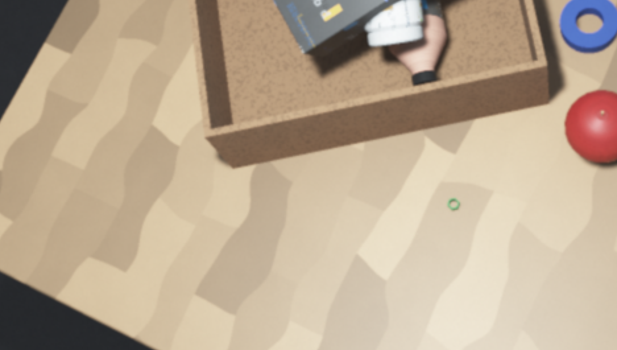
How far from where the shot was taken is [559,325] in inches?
51.85

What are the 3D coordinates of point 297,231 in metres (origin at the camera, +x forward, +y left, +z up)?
(1.409, 0.013, -0.066)

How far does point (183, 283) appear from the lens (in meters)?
1.419

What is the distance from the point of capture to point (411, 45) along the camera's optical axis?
1377 millimetres

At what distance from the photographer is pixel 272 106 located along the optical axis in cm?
145.8

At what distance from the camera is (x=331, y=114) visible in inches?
52.10

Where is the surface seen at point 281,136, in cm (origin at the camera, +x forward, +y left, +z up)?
(136.7, 3.1, 4.3)

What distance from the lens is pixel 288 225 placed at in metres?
1.413

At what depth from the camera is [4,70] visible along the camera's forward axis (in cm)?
264.3

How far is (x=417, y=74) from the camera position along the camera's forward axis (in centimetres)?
137.9

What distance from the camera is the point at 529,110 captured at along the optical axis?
1.393 meters

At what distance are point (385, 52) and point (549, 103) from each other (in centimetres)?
20.4

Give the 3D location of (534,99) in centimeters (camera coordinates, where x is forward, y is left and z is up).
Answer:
(137.0, -25.7, 8.5)
